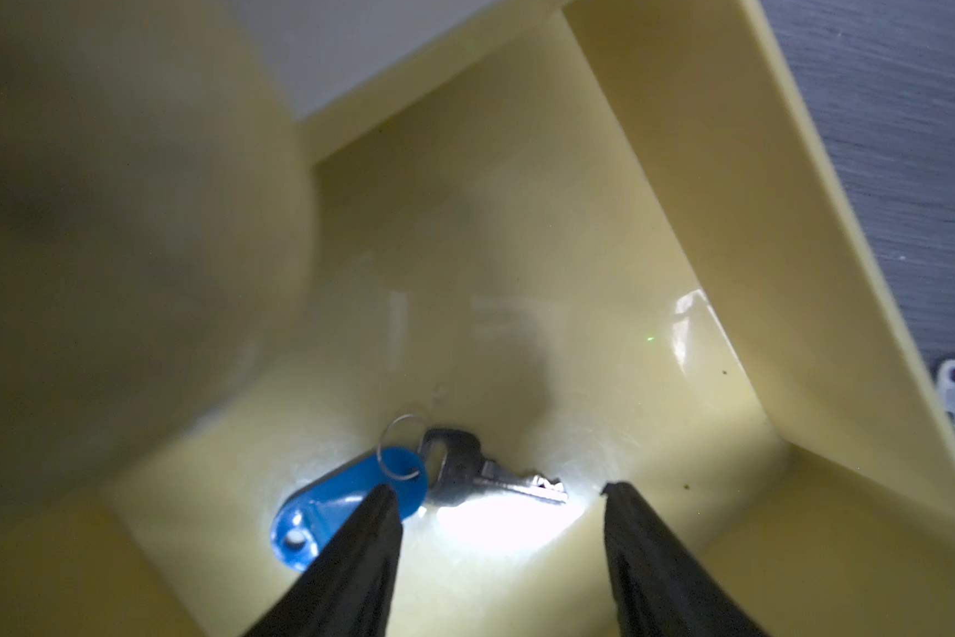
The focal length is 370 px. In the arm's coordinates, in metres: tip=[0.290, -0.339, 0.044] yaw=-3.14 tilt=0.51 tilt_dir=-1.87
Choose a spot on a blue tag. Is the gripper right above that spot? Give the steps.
Blue tag: pixel (313, 515)
Where the gripper would land: (483, 463)
Offset right in the picture ≈ -0.052 m
Offset up in the picture ≈ -0.011 m
Picture right, in the arm's axes = (cos(yaw), sin(yaw)) = (cos(-3.14), sin(-3.14)) = (-1.000, -0.002)
Picture up, in the arm's axes = (-sin(yaw), cos(yaw)) = (0.002, -1.000)
Move = offset right · picture right + offset up · picture up = -0.052 · (-1.000, -0.002) + (-0.011) · (0.002, -1.000) = (0.052, 0.011) m
New position = tip + move = (0.290, -0.339) + (0.052, 0.011) = (0.342, -0.328) m
Distance to move = √(0.052² + 0.011²) = 0.053 m
Lined up (within 0.02 m)? 0.053 ≥ 0.02, so no
